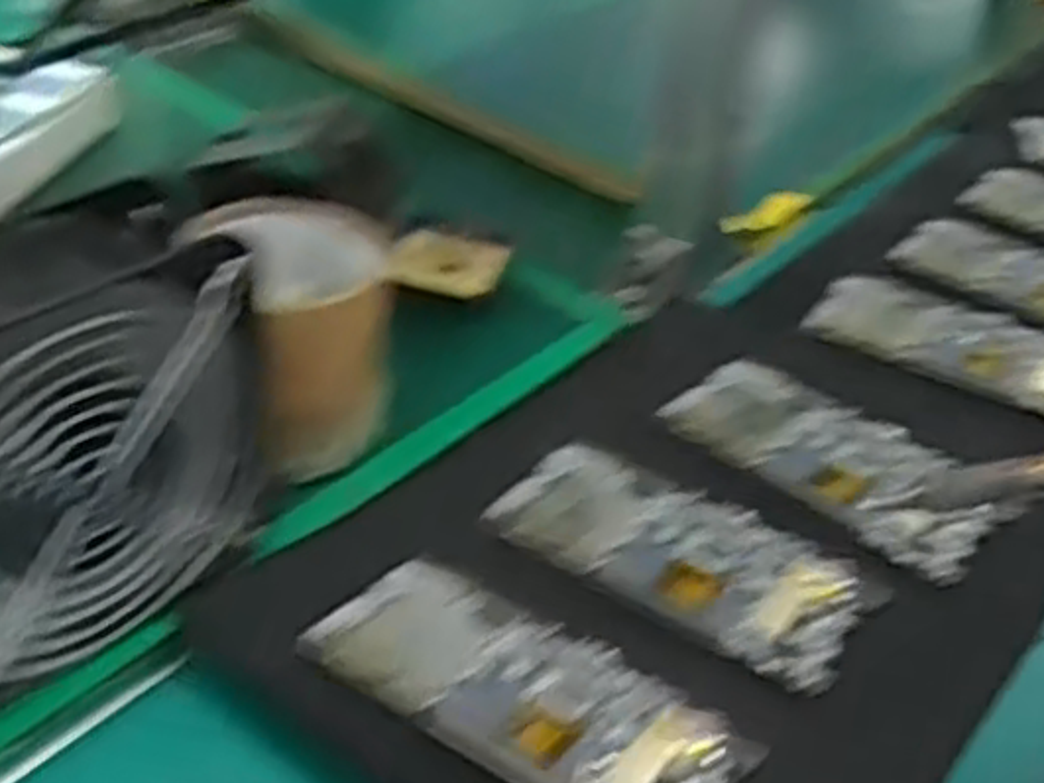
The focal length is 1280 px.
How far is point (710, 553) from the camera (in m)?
0.53
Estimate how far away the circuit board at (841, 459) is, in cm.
58.9
